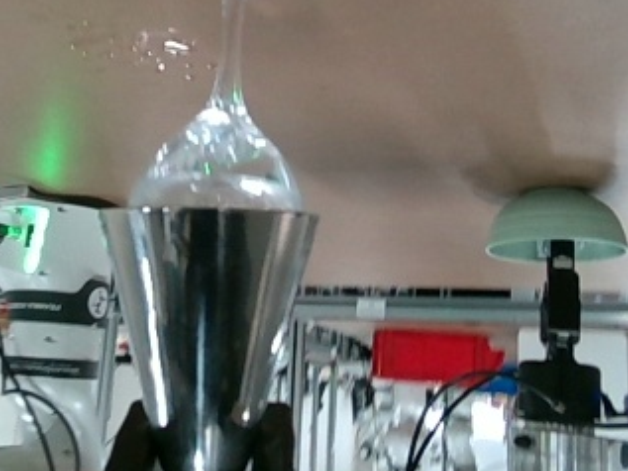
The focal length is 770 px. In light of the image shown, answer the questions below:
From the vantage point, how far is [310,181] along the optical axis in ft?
2.549

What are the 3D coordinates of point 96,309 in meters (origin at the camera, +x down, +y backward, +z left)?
(0.087, -0.894, 0.257)

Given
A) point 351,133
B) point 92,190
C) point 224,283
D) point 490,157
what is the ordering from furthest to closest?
1. point 92,190
2. point 490,157
3. point 351,133
4. point 224,283

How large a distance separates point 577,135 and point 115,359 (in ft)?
1.941

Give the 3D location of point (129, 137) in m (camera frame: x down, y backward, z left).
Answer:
(-0.086, -0.658, 0.161)

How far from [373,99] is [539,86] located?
11.3cm

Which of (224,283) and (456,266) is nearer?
(224,283)

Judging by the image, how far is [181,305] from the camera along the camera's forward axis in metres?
0.128

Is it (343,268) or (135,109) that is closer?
(135,109)

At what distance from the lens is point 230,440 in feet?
0.442

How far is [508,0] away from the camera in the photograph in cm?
40.7

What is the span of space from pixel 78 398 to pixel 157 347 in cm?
80.5

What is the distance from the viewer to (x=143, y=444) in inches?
5.59

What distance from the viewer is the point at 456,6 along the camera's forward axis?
0.413m

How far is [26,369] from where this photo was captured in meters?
0.866

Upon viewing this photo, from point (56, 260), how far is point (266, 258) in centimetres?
80.3

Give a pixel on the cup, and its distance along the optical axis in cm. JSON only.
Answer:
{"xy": [210, 307], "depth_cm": 12.8}

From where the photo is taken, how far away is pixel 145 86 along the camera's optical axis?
0.540 meters
